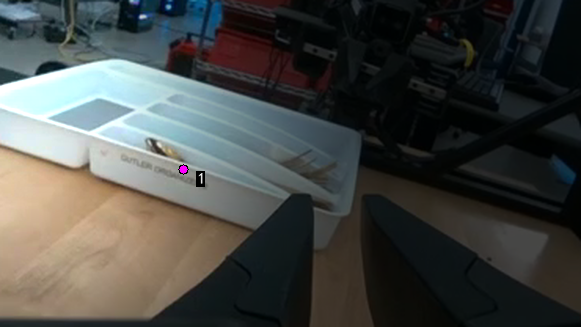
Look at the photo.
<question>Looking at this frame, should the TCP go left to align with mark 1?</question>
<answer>Yes</answer>
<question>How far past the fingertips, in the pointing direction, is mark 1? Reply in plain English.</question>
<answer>Projected onto the approach axis, the distance from the fingertips to mark 1 comes to 340 millimetres.</answer>
